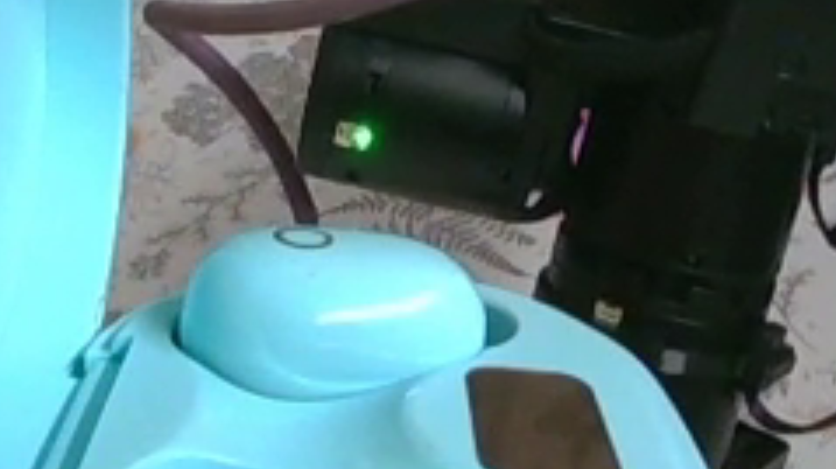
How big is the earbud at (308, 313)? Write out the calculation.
Real size ~ 2.1 cm
Endpoints: (180, 313), (484, 313)
Apparent size = 484 - 180 = 304 px
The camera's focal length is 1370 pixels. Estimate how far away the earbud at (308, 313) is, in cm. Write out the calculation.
Distance from the camera = focal length * real size / apparent size = 1370 * 2.1 / 304 = 9.5 cm
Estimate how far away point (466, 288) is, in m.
0.095
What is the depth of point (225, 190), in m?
0.636
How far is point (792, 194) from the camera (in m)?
0.329
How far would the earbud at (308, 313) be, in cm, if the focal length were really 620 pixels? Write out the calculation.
Distance from the camera = focal length * real size / apparent size = 620 * 2.1 / 304 = 4.3 cm
